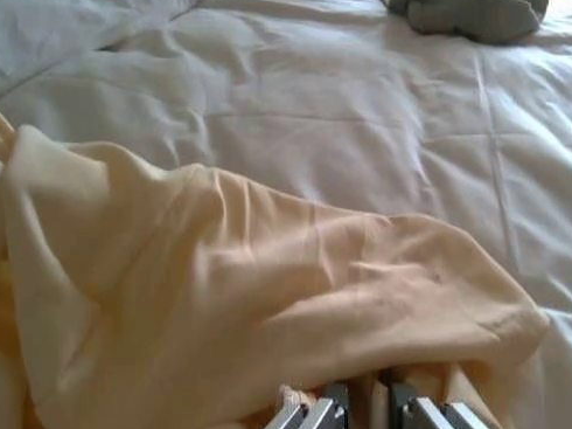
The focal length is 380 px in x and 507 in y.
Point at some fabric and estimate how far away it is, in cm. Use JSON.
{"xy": [495, 13], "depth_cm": 73.6}
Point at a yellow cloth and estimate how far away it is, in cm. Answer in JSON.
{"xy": [160, 298], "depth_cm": 21.6}
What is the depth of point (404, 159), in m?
0.42
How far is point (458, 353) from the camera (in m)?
0.23
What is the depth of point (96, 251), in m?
0.21
